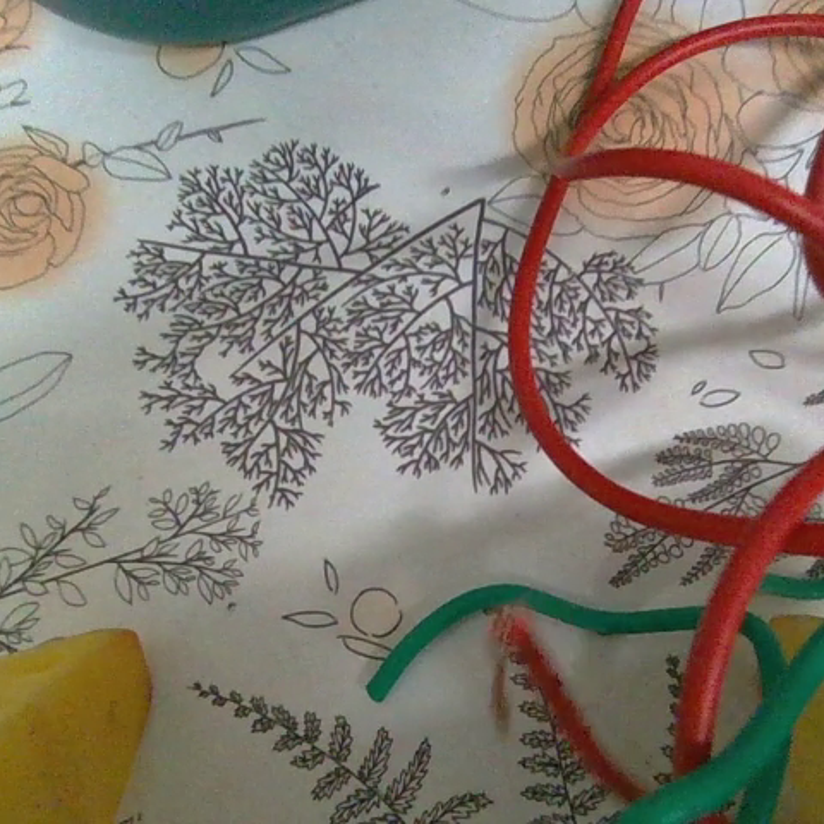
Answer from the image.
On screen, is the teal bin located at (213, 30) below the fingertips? no
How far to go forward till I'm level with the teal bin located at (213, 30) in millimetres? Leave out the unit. 54
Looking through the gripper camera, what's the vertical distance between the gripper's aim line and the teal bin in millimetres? up: 81
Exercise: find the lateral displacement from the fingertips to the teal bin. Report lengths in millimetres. left: 38
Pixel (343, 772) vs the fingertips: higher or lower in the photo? lower
